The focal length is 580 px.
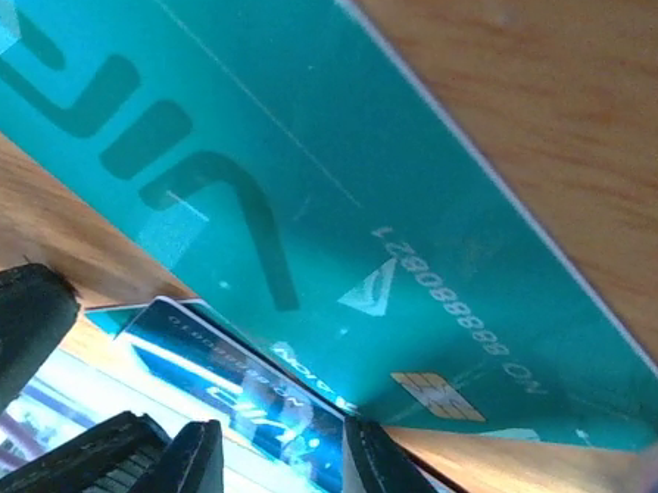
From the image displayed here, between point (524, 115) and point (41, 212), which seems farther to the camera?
point (41, 212)

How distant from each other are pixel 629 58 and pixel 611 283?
0.067 ft

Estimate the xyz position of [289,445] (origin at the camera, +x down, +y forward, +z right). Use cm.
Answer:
(4.6, 13.2, -0.9)

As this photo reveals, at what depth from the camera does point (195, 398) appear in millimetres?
141

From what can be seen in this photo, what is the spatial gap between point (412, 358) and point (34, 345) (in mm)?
85

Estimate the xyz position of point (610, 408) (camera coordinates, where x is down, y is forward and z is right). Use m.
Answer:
(0.017, 0.062, 0.029)

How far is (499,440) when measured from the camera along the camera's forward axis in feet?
0.265

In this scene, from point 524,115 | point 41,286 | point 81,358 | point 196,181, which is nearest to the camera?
point 524,115

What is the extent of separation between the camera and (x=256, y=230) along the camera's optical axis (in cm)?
6.4

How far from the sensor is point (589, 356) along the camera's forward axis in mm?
56

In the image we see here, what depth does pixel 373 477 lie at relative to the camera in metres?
0.077

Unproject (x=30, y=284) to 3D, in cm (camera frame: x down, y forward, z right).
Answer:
(0.7, 10.8, -5.8)

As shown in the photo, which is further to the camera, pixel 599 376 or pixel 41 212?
pixel 41 212

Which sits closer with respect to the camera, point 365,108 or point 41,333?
point 365,108

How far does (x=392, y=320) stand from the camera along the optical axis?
0.067 m

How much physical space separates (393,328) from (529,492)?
0.044 meters

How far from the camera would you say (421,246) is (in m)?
0.054

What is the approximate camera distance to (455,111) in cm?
4.0

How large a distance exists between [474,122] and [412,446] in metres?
0.072

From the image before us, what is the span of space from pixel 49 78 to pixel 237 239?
26mm

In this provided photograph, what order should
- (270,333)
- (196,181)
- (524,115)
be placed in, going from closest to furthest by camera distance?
(524,115)
(196,181)
(270,333)

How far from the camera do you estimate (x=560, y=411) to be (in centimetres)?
6.7

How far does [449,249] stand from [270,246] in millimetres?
22
